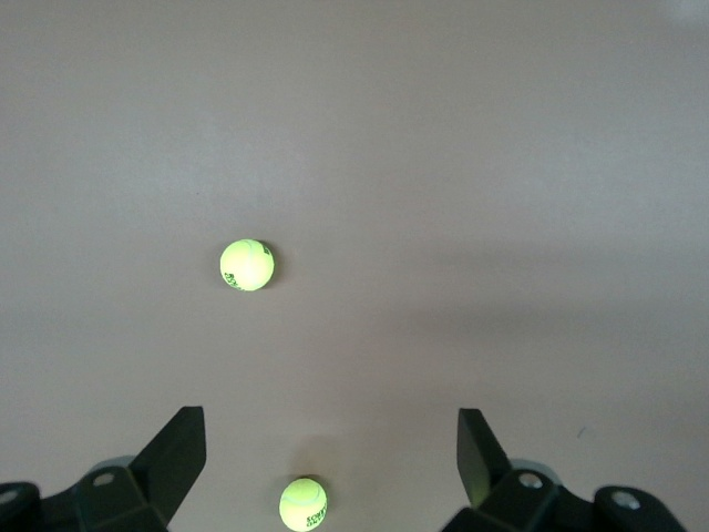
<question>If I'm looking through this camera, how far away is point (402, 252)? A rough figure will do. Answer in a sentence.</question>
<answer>The estimated depth of point (402, 252) from the camera is 0.60 metres.</answer>
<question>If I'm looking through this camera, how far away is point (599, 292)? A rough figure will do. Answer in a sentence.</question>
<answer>The estimated depth of point (599, 292) from the camera is 0.61 metres.</answer>
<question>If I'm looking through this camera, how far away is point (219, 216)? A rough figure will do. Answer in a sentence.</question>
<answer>The estimated depth of point (219, 216) from the camera is 0.59 metres.</answer>
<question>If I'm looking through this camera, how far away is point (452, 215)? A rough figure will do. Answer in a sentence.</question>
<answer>The estimated depth of point (452, 215) from the camera is 0.59 metres.</answer>
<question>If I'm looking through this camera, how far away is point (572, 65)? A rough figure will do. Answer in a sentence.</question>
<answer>The estimated depth of point (572, 65) from the camera is 0.56 metres.</answer>
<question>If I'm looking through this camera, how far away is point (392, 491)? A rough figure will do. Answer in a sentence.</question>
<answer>The estimated depth of point (392, 491) from the camera is 0.65 metres.</answer>
